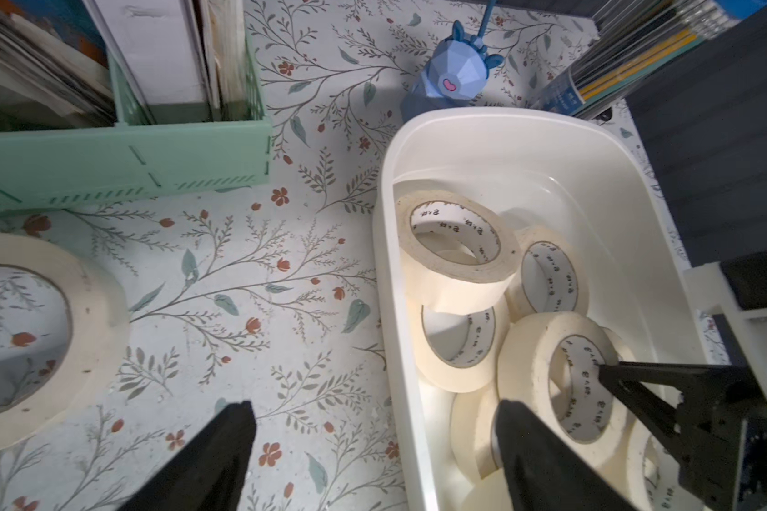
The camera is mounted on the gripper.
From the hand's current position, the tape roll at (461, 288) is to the right.
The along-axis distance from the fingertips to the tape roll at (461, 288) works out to 0.135 metres.
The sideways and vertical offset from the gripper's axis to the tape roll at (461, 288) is 0.070 metres right and 0.049 metres down.
